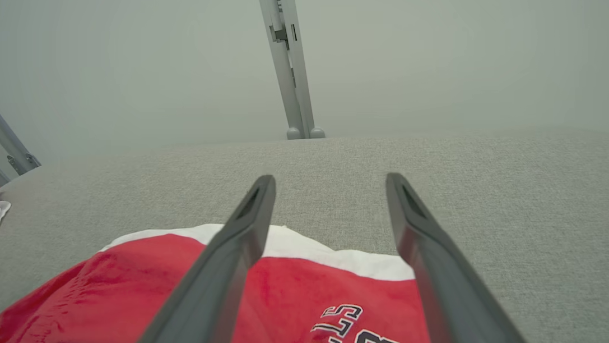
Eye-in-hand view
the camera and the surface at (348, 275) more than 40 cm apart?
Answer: No
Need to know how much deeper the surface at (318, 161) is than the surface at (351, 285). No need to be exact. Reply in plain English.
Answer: Around 18 cm, I think.
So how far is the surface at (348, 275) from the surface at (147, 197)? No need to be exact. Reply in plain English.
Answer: approx 29 cm
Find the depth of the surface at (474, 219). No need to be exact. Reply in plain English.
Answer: Maybe 25 cm.
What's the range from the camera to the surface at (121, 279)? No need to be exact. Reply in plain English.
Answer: The surface at (121, 279) sits about 21 cm away.
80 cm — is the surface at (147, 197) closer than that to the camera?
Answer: Yes
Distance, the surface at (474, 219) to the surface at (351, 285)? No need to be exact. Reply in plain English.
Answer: roughly 14 cm
